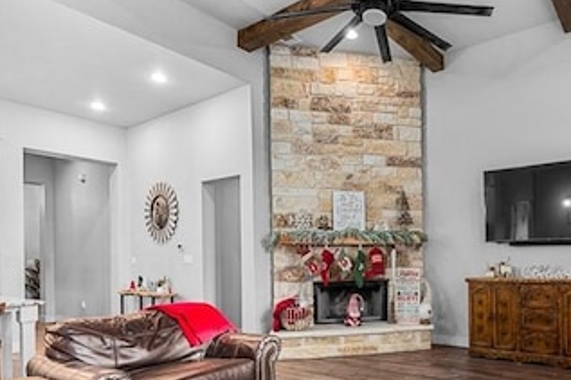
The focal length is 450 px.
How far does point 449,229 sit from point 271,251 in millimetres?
2320

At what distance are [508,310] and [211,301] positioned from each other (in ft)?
12.9

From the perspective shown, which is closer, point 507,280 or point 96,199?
point 507,280

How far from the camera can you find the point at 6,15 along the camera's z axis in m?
4.84

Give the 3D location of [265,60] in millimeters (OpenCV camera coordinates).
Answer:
(-139, -1558, 6085)

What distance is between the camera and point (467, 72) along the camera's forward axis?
5.72 metres

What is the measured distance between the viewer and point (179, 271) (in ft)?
22.2

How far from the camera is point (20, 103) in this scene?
716 centimetres

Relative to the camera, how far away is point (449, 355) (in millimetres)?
4689

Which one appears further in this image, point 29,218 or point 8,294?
point 29,218

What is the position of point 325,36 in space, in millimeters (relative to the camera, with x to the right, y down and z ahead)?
(568, -1827, 5832)

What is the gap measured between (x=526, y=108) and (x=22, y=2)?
497cm

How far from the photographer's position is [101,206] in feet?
27.8

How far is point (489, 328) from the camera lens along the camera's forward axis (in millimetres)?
4484

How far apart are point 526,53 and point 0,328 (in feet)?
19.6

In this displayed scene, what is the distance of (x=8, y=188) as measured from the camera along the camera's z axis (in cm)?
688

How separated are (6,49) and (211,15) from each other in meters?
1.98

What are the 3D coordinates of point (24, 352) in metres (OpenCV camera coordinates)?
(-2.05, 1.37, 4.18)

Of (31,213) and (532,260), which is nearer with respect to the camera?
(532,260)

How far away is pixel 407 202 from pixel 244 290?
2.38 meters

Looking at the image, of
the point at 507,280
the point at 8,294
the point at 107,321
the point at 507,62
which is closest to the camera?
the point at 107,321

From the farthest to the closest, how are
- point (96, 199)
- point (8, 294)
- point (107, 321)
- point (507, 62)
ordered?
point (96, 199)
point (8, 294)
point (507, 62)
point (107, 321)

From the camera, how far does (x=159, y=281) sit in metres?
6.97
